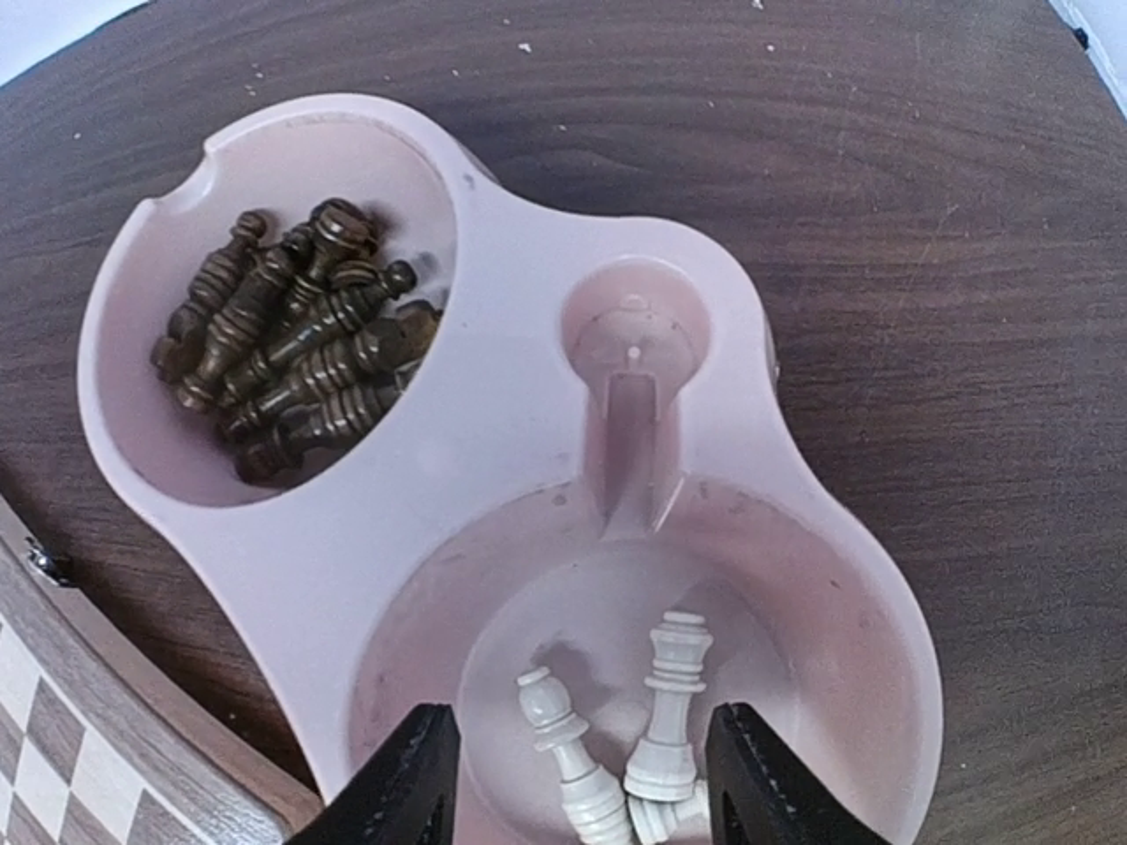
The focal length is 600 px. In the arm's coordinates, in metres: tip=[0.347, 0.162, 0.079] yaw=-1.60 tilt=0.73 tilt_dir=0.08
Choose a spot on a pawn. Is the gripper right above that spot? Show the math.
Pawn: pixel (659, 766)
Spot straight below the gripper: (602, 690)
Gap right in the picture ≈ 0.015 m
Gap up in the picture ≈ -0.019 m
Picture right, in the arm's axes = (cos(yaw), sin(yaw)) = (cos(-1.60), sin(-1.60)) = (-0.029, -1.000)
Picture up, in the arm's axes = (-sin(yaw), cos(yaw)) = (1.000, -0.029)
Move = gap right × picture right + gap up × picture up = 0.015 × (-0.029, -1.000) + (-0.019) × (1.000, -0.029) = (-0.019, -0.014) m
New position = tip + move = (0.347, 0.162) + (-0.019, -0.014) = (0.328, 0.148) m
Distance to move = √((-0.019)² + (-0.014)²) = 0.024 m
Lined up (within 0.02 m)? 0.024 ≥ 0.02, so no
